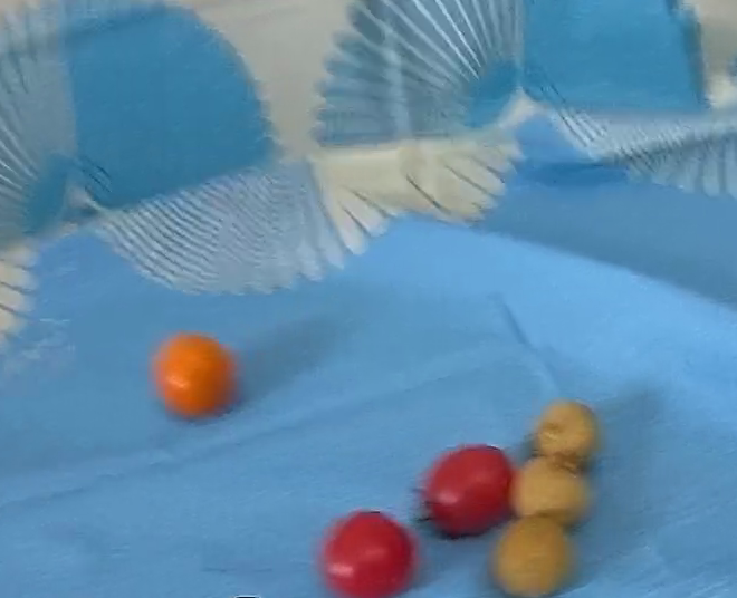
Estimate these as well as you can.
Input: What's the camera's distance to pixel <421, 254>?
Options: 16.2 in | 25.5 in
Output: 16.2 in
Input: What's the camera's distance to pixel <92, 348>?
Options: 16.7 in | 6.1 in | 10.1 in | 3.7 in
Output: 16.7 in
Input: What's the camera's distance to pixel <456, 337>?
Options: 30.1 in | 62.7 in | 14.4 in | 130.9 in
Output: 14.4 in
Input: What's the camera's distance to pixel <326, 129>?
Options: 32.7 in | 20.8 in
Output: 20.8 in
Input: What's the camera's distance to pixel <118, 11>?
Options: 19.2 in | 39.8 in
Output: 19.2 in
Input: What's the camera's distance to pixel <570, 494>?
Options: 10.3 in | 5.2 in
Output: 10.3 in
